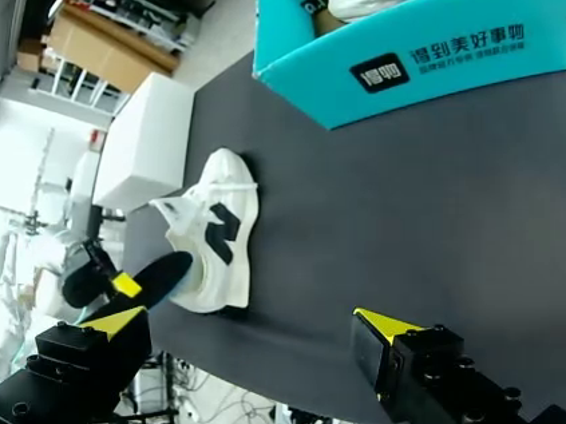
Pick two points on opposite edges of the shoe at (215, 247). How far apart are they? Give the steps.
Real size ≈ 21.4 cm
Edge pixels: (200, 179), (228, 306)
Size in pixels = √((228 − 200)² + (306 − 179)²) = 130 px
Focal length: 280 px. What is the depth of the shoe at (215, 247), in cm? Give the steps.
Depth = focal length × real size / size in pixels = 280 × 21.4 / 130 = 46.1 cm
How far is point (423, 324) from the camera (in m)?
0.26
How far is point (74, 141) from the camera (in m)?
4.10
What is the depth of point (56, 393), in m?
0.05
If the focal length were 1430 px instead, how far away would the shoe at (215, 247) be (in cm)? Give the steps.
Depth = focal length × real size / size in pixels = 1430 × 21.4 / 130 = 235.4 cm
